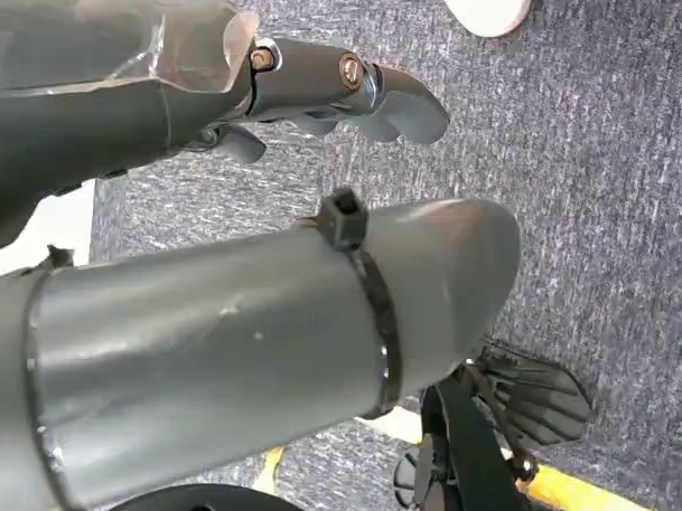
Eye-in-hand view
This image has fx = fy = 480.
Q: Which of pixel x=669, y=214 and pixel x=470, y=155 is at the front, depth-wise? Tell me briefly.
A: That's pixel x=669, y=214.
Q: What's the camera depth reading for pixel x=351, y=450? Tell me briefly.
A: Pixel x=351, y=450 sits about 72.3cm away.
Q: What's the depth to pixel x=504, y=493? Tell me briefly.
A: Roughly 32.2cm from the viewpoint.
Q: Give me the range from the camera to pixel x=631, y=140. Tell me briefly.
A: The camera is 50.6cm from pixel x=631, y=140.
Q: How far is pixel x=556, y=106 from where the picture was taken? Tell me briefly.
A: 54.1cm from the camera.
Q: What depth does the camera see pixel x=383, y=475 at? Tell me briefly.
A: I'd estimate 69.9cm.
